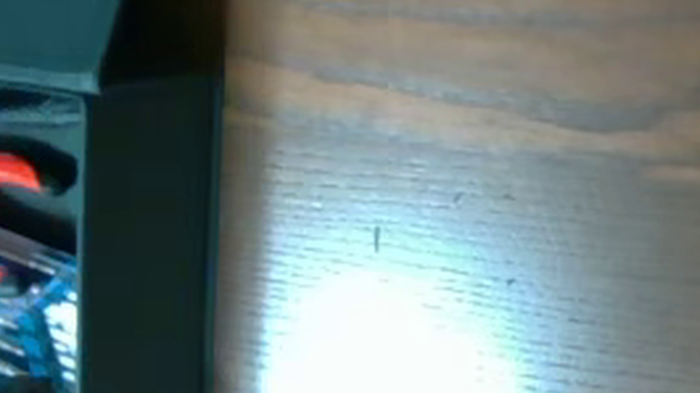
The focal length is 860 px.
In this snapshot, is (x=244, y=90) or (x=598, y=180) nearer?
(x=598, y=180)

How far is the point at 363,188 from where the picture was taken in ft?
1.078

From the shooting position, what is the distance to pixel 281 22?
1.066ft

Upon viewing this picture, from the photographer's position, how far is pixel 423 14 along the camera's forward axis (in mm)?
306

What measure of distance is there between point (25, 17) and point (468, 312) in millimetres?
182

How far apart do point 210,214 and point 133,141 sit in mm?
66

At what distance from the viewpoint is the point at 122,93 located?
0.923 feet

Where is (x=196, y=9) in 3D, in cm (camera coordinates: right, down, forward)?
(-5.8, -7.2, 33.5)

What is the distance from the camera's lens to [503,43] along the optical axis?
11.75 inches

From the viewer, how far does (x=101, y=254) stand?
0.939ft

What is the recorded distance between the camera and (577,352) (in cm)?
31.4

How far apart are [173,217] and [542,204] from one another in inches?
5.28

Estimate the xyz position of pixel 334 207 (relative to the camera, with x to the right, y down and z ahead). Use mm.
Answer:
(-5, 4, 334)

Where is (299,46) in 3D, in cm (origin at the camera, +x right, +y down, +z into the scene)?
(-1.8, -5.7, 32.4)

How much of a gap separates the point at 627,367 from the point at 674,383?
0.058 ft

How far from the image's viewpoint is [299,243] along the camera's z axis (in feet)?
1.122

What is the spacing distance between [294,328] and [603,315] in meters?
0.122

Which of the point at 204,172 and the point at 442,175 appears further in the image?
the point at 204,172

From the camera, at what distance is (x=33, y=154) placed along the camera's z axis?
1.214ft

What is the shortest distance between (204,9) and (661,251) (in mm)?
193
